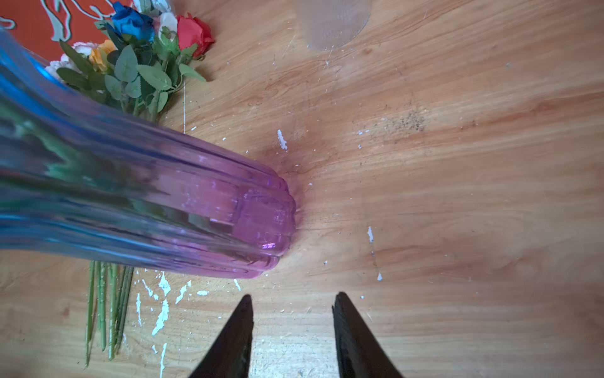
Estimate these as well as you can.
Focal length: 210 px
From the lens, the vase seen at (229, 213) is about 14cm away.
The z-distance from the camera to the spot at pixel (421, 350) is 16cm.
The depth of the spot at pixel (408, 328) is 16cm.
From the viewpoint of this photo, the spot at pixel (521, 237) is 15cm away.
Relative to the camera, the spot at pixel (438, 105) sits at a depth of 20cm.
